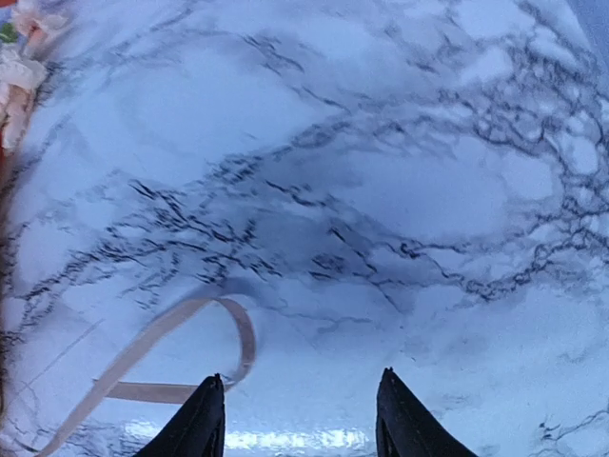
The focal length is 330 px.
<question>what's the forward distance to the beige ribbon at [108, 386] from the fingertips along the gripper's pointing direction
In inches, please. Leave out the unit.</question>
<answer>1.5</answer>
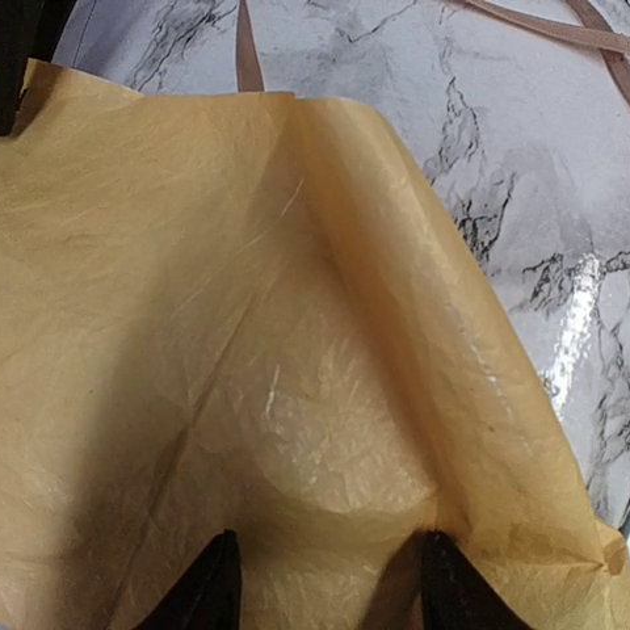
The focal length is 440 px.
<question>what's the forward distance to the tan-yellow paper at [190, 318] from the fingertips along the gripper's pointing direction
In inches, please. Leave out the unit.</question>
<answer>1.6</answer>
